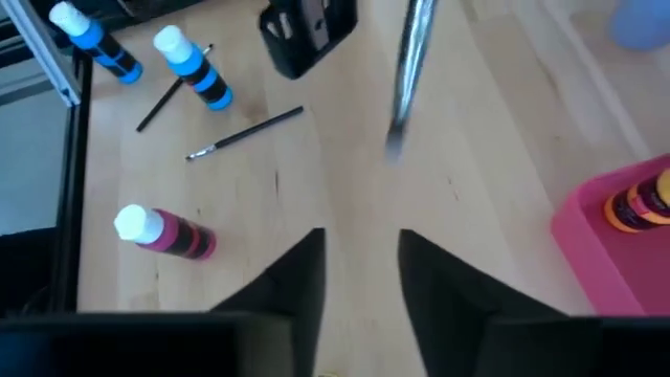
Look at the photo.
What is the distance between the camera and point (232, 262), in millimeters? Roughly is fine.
330 mm
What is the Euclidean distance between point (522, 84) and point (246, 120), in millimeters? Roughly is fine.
290 mm
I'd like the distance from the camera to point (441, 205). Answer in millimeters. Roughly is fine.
311 mm
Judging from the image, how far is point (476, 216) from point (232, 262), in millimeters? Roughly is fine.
232 mm
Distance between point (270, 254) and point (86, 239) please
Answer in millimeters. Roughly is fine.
216 mm
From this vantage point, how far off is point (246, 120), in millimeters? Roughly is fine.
381 mm
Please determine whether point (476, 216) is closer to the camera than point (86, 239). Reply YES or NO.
YES
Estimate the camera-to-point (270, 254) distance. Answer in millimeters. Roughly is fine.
325 mm
